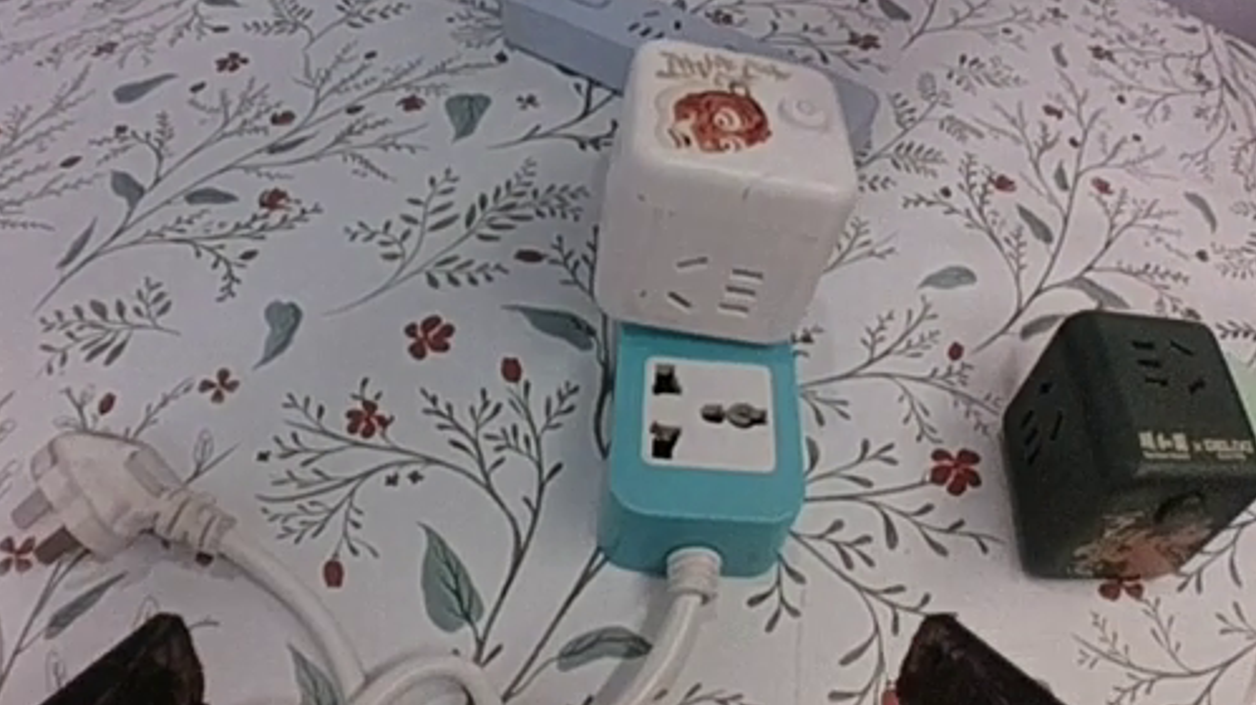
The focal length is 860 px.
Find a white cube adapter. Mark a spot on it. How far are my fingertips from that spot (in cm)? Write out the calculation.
Where the fingertips would meet: pixel (551, 680), depth ≈ 9.3 cm
White cube adapter: pixel (733, 180), depth ≈ 18.9 cm
Ahead = object depth - fingertip depth = 18.9 - 9.3 = 9.6 cm
Right of the fingertips ≈ 4.1 cm
Down from the fingertips ≈ -6.5 cm
Distance = √(ahead² + right² + down²) = √(9.6² + 4.1² + (-6.5)²) = 12.3 cm
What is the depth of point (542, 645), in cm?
19.7
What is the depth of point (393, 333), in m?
0.270
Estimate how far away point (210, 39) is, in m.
0.404
